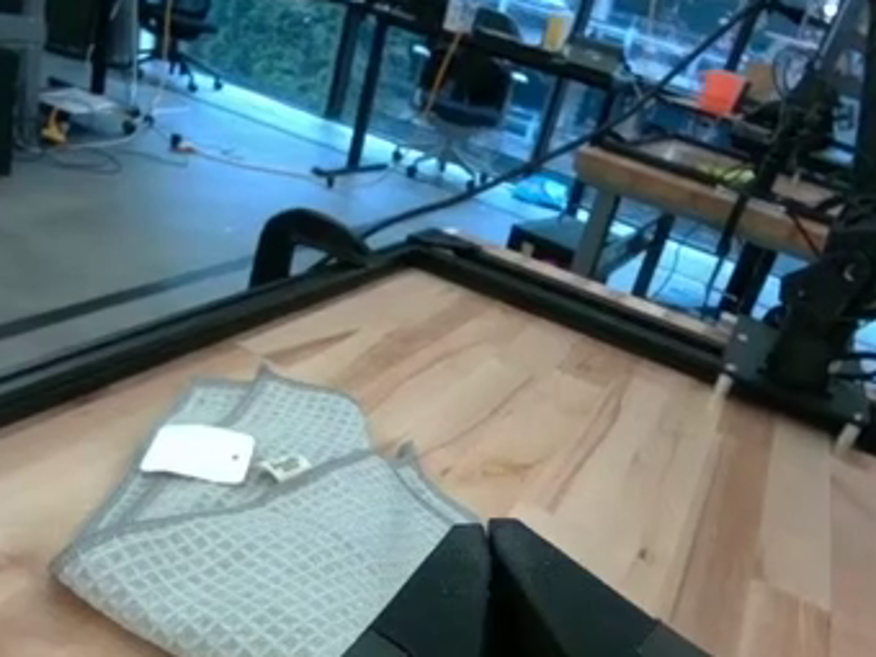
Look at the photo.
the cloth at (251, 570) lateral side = left
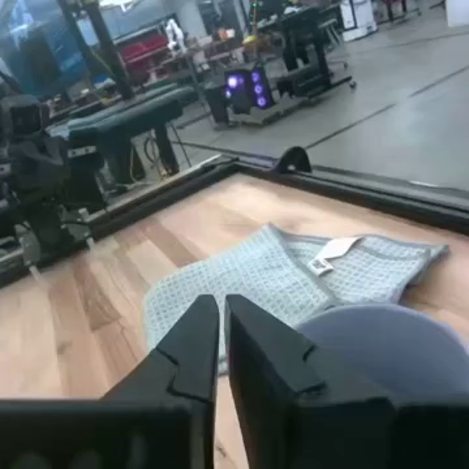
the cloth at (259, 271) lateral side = right
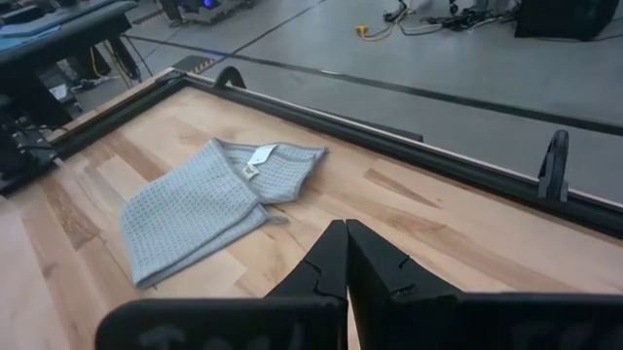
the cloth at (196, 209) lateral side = left
